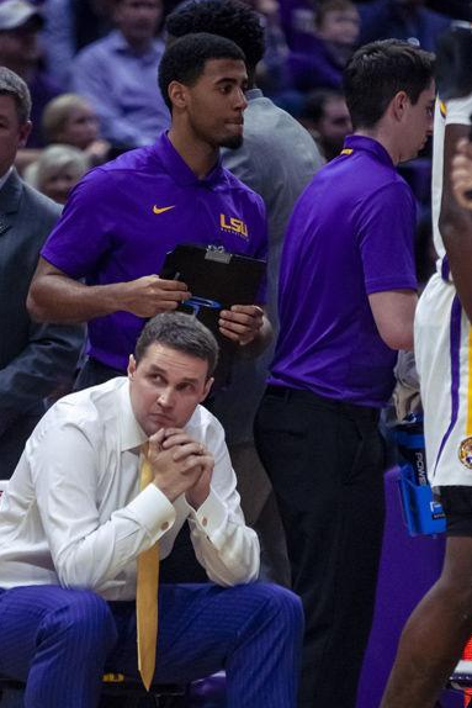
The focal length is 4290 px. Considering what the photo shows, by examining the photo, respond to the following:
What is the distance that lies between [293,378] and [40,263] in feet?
3.48

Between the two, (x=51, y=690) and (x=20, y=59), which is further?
(x=20, y=59)

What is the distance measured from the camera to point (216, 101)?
420 inches

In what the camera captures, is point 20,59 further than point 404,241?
Yes

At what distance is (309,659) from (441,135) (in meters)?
2.15

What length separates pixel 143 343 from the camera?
9923mm

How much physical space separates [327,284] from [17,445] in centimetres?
185

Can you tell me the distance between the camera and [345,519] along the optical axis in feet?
33.4

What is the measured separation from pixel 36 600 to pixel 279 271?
1.72 meters

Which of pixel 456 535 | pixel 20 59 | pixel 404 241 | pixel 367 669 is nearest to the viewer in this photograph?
pixel 456 535

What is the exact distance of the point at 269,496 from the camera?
11614 mm

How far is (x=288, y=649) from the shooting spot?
9.94 m

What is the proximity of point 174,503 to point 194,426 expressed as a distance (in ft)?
1.09

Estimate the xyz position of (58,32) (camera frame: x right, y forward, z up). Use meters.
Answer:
(-0.82, 19.83, 1.48)

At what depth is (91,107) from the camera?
17.8 m

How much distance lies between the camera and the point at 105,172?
10.8 meters

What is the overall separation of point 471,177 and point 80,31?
528 inches

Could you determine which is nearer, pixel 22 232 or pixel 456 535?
pixel 456 535

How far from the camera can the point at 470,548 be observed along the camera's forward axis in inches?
330

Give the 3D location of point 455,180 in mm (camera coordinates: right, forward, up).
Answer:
(344, 6737, 271)

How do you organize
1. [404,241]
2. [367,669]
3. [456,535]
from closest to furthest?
[456,535] → [404,241] → [367,669]

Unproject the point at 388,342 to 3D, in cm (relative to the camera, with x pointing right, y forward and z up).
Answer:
(35, 987, 3)

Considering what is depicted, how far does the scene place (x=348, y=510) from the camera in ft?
33.4
